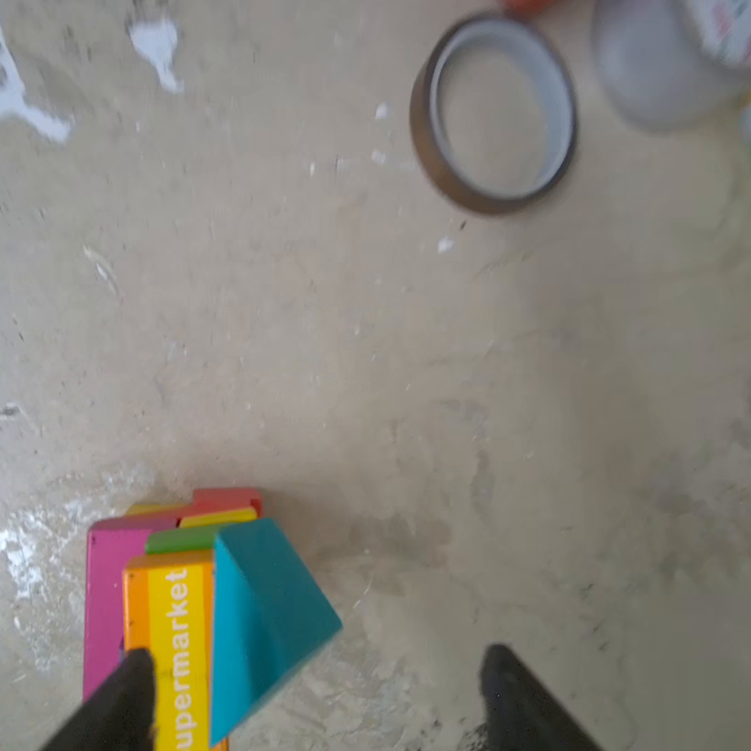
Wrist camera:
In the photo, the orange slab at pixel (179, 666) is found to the left of the gripper.
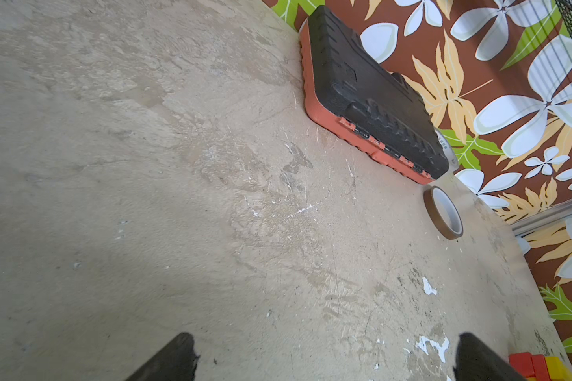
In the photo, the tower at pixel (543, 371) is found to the right of the gripper.
